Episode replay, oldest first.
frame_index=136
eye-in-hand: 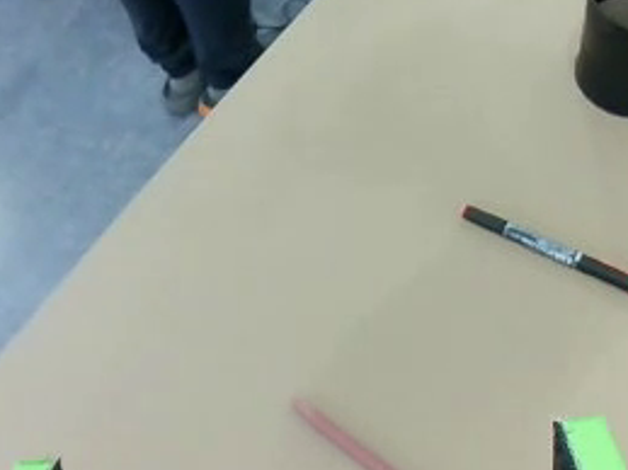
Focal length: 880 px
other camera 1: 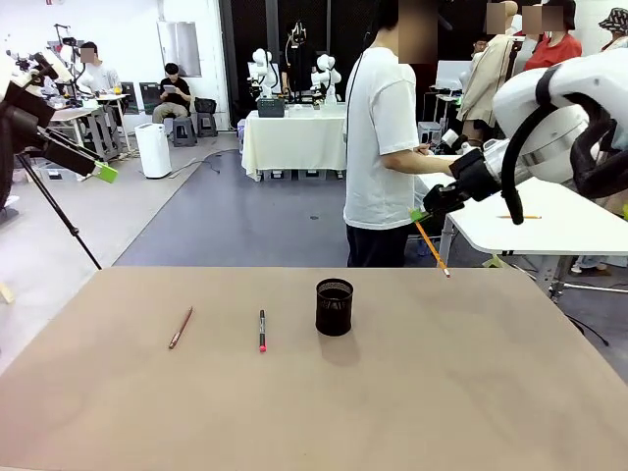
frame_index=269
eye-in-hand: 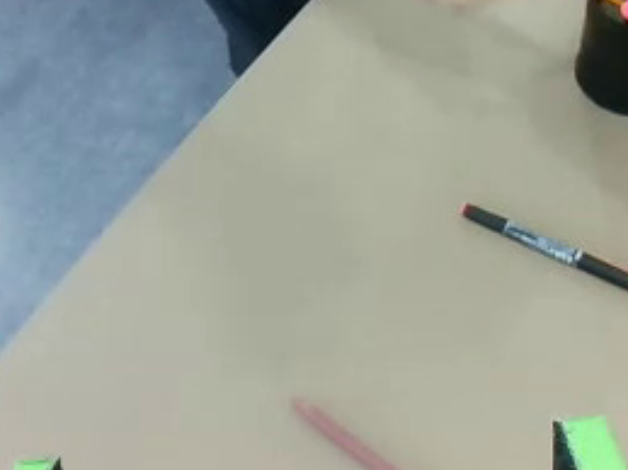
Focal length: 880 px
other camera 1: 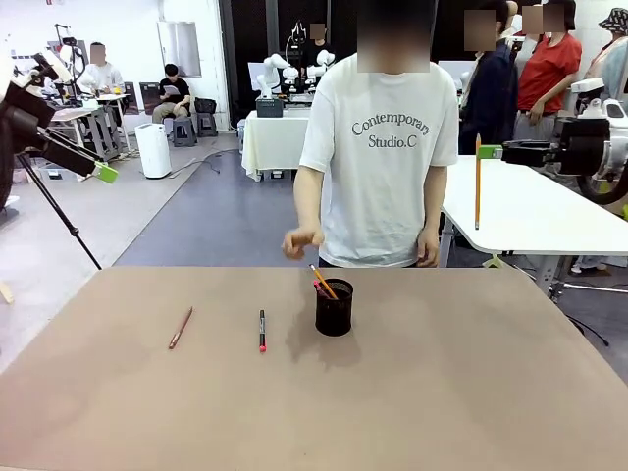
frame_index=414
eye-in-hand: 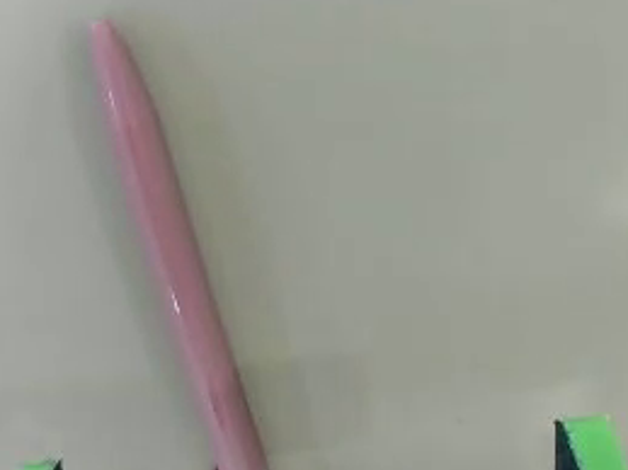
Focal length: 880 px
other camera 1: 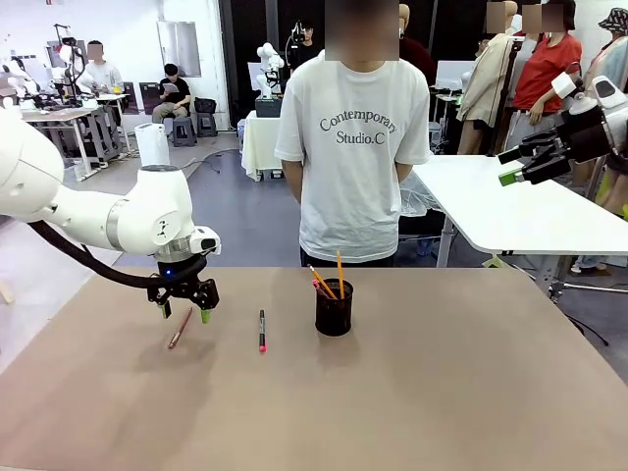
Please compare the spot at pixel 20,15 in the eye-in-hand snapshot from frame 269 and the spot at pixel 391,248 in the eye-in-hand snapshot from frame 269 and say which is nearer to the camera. the spot at pixel 391,248 in the eye-in-hand snapshot from frame 269
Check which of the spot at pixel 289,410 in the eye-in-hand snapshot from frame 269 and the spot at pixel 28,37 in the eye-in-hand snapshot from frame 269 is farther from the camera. the spot at pixel 28,37 in the eye-in-hand snapshot from frame 269
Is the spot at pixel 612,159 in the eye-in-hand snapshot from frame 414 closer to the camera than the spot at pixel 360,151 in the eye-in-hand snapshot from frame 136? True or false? true
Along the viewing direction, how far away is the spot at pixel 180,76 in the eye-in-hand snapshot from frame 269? 188.0 cm
